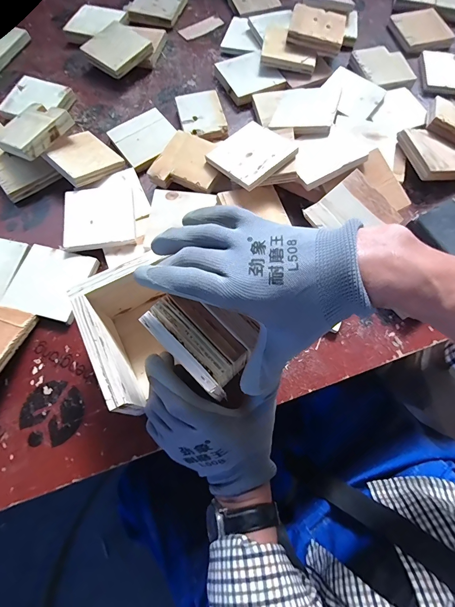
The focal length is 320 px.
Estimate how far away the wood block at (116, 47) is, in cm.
53.8
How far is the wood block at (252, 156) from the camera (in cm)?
42.6
